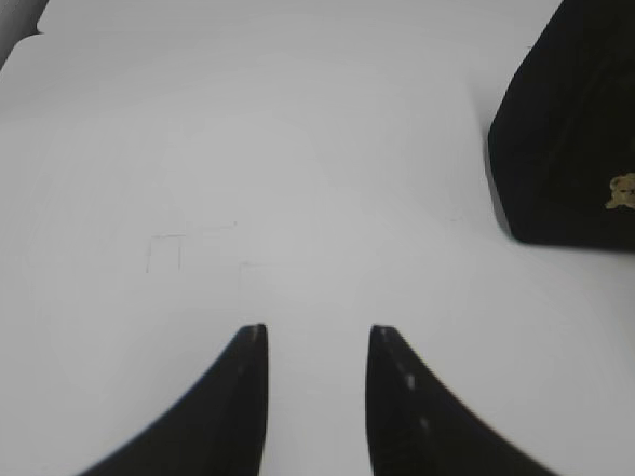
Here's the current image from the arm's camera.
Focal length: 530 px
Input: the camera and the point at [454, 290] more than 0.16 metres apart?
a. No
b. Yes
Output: b. Yes
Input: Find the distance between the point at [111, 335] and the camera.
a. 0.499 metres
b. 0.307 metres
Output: b. 0.307 metres
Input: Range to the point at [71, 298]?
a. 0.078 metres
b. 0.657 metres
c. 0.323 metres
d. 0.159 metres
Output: c. 0.323 metres
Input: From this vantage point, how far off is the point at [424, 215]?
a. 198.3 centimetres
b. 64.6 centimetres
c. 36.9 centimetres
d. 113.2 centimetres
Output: c. 36.9 centimetres
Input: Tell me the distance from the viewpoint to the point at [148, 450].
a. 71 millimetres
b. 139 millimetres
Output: a. 71 millimetres
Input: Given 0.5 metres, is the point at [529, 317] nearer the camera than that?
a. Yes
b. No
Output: a. Yes
